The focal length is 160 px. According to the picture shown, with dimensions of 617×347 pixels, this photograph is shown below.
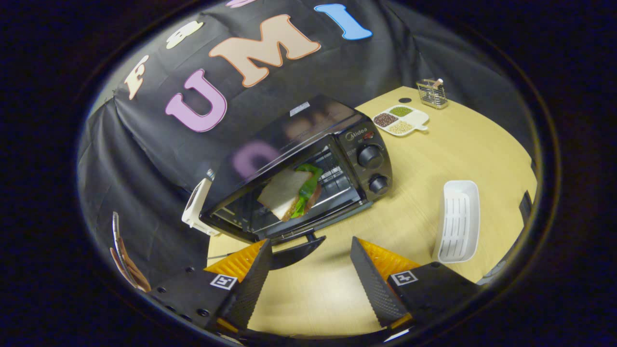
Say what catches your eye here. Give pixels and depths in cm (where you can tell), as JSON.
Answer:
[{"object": "black toaster oven", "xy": [337, 144], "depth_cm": 18.0}, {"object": "wooden table", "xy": [434, 159], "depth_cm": 27.5}, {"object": "small wire basket", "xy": [432, 92]}, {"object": "white ribbed tray", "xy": [458, 221]}]

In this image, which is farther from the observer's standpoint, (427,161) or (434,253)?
(427,161)

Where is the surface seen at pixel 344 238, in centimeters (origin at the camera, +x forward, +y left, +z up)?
(27.1, -6.0, -12.5)

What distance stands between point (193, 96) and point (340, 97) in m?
0.652

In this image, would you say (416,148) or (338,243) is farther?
(416,148)

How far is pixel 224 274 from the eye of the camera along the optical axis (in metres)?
0.070

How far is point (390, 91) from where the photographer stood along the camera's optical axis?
57.5cm

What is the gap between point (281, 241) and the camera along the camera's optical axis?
0.309 metres

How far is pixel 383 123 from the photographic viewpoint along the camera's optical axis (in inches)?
16.83

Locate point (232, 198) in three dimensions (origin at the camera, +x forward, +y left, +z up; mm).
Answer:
(206, 114, -31)

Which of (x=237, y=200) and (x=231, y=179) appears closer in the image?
(x=231, y=179)

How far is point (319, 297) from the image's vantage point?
0.203m

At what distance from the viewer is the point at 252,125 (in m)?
0.613

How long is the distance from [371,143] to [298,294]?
31.7 cm

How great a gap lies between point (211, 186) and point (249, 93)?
46.9 centimetres

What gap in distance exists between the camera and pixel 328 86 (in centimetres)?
53.8

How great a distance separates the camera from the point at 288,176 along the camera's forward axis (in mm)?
289

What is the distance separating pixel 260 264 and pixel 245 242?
0.781 ft
